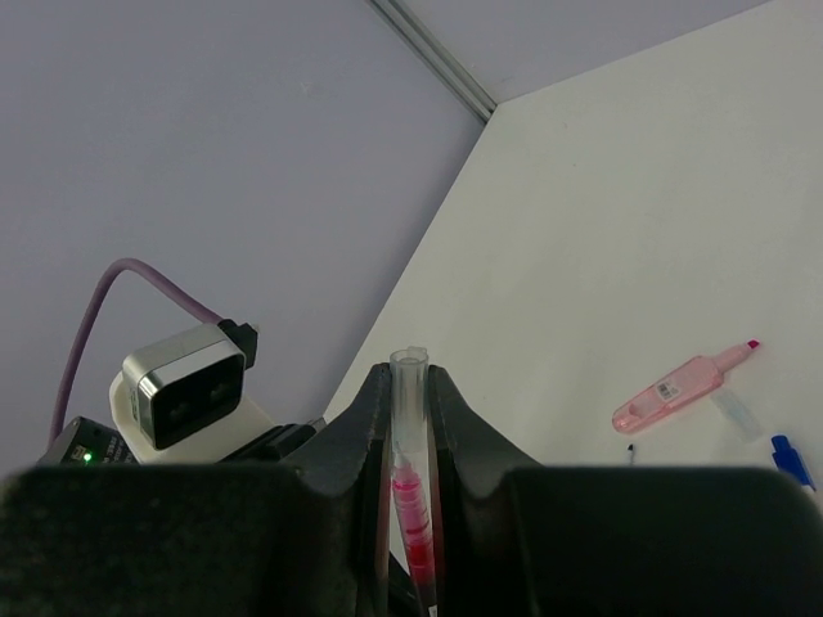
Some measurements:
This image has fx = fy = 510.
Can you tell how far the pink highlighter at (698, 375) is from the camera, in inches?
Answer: 14.2 in
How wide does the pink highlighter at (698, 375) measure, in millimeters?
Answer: 25 mm
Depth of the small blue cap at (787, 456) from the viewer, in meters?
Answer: 0.299 m
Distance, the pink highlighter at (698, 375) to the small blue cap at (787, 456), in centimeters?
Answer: 7.7 cm
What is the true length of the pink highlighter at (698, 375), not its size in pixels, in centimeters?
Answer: 11.7 cm
